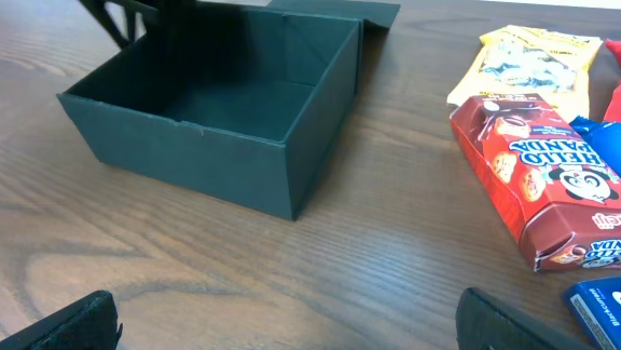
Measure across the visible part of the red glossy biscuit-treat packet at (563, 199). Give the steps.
Physical span ≈ 13.7 cm
Edges: (502, 95), (601, 265)
Apparent span = √((601 − 502)² + (265 − 95)²) = 197 px
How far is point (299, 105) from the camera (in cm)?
36.4
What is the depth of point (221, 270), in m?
0.249
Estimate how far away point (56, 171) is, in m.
0.336
